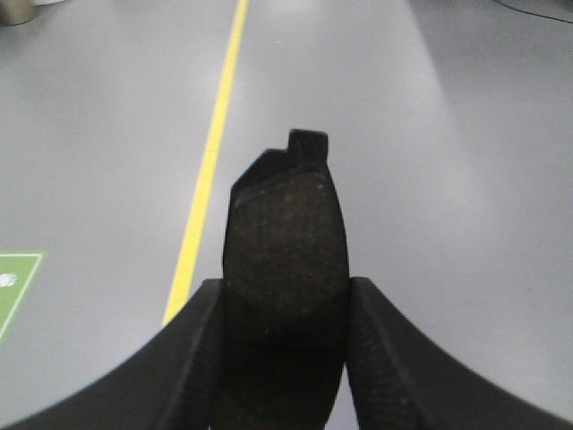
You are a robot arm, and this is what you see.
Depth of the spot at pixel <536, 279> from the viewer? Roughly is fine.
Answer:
~129cm
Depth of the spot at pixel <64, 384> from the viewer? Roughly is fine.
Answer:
~115cm
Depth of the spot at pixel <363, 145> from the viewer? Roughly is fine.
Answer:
~177cm
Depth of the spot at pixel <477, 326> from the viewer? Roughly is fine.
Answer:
~119cm
